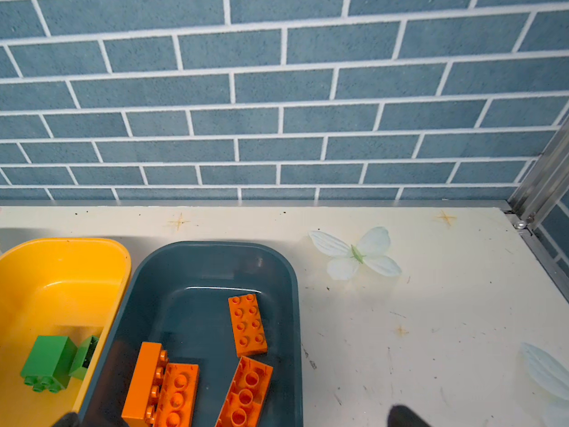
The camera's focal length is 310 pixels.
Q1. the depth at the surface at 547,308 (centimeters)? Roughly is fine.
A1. Looks like 38 centimeters.

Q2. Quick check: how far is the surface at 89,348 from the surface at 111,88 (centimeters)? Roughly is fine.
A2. 31 centimeters

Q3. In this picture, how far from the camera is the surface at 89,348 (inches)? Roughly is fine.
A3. It's roughly 10 inches from the lens.

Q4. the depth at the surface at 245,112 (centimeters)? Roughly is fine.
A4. 42 centimeters.

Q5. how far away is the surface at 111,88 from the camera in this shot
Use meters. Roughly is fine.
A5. I'd say 0.39 meters.

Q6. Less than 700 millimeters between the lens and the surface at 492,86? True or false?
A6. true

